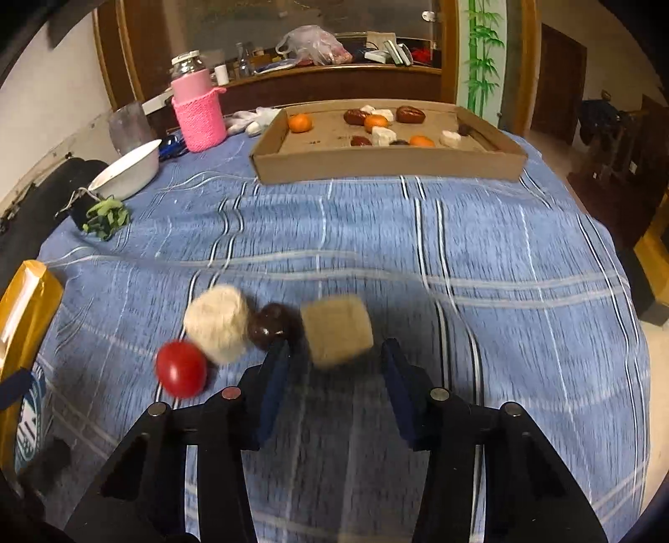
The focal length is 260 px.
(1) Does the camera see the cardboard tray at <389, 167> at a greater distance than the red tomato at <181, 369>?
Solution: yep
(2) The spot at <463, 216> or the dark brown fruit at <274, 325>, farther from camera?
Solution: Farther: the spot at <463, 216>
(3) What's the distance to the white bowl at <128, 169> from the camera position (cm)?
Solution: Depth: 26 centimetres.
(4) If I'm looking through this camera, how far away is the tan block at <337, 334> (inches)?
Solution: The depth is 4 inches.
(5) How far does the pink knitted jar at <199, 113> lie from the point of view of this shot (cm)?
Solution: It's 31 centimetres away.
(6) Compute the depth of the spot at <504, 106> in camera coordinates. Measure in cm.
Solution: Approximately 58 centimetres.
